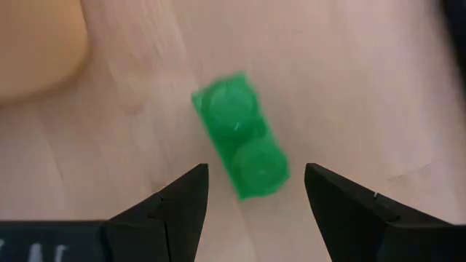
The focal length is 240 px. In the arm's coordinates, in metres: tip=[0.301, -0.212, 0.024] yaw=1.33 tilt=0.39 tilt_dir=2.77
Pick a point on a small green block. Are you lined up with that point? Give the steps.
Small green block: at (242, 136)
Spot straight below the gripper: (255, 169)
Gap right in the picture ≈ -0.006 m
Gap up in the picture ≈ 0.016 m
Picture right, in the arm's axes = (cos(yaw), sin(yaw)) = (cos(1.33), sin(1.33)) = (0.238, 0.971)
Picture up, in the arm's axes = (-sin(yaw), cos(yaw)) = (-0.971, 0.238)
Move = gap right · picture right + gap up · picture up = -0.006 · (0.238, 0.971) + 0.016 · (-0.971, 0.238) = (-0.017, -0.002) m
Target = tip + move = (0.301, -0.212) + (-0.017, -0.002) = (0.284, -0.214) m
Length of the move = √((-0.017)² + (-0.002)²) = 0.017 m
Lined up (within 0.02 m)? 0.017 < 0.02, so yes
